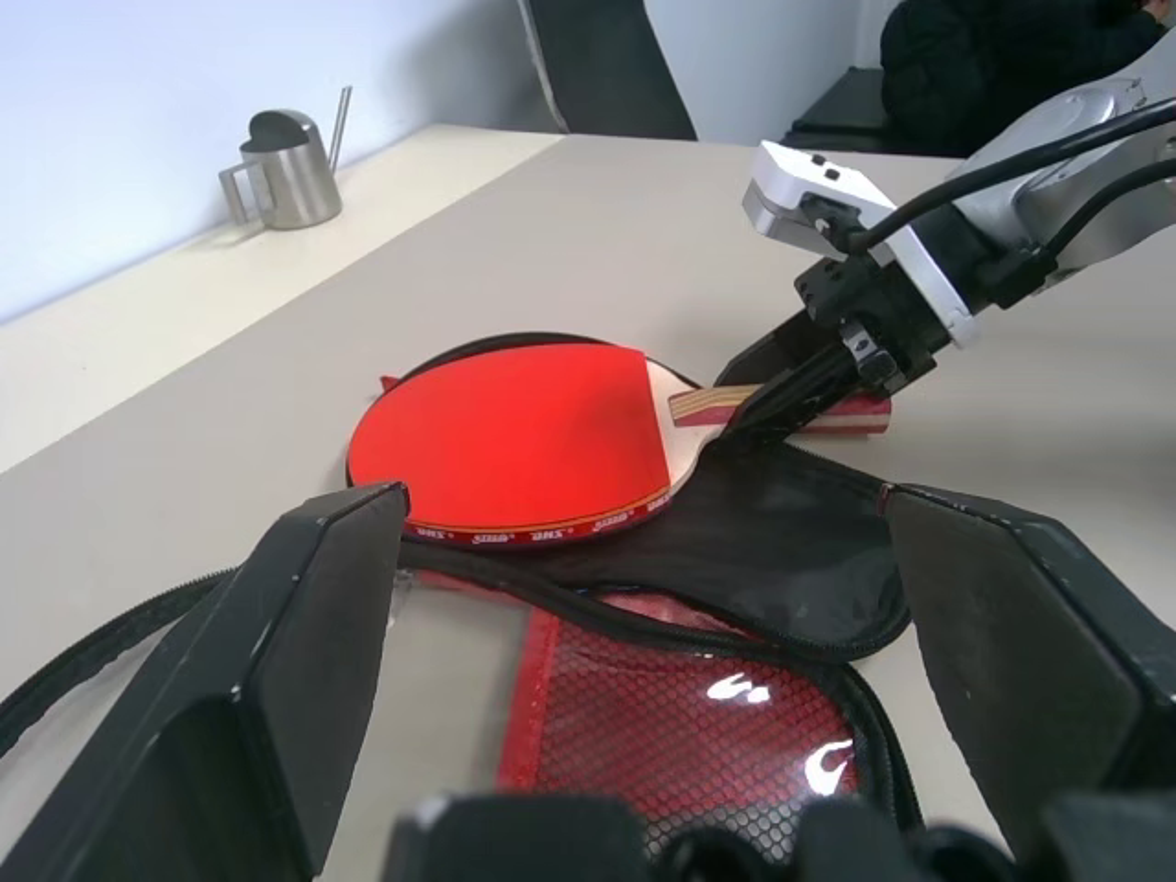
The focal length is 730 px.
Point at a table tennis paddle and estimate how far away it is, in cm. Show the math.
Pixel: (557, 441)
Opposite edges: (347, 455), (717, 433)
Apparent size = sqrt((717 - 347)^2 + (455 - 433)^2) = 371 px
Real size: about 16.8 cm
Distance from the camera = focal length * real size / apparent size = 730 * 16.8 / 371 = 33.1 cm
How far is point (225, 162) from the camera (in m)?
0.693
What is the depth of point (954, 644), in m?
0.085
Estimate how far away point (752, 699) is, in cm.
22.9
